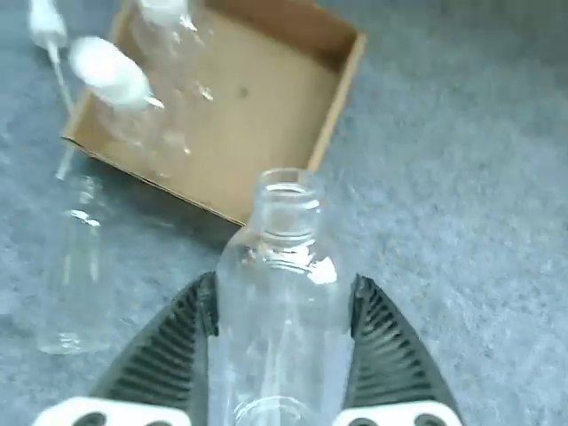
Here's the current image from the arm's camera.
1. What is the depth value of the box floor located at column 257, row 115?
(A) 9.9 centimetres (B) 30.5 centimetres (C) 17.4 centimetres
(B) 30.5 centimetres
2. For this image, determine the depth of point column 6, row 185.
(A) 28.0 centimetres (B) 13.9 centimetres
(A) 28.0 centimetres
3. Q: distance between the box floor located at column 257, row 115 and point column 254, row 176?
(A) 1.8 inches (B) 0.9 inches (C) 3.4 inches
(A) 1.8 inches
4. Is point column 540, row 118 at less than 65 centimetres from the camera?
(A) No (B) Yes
(B) Yes
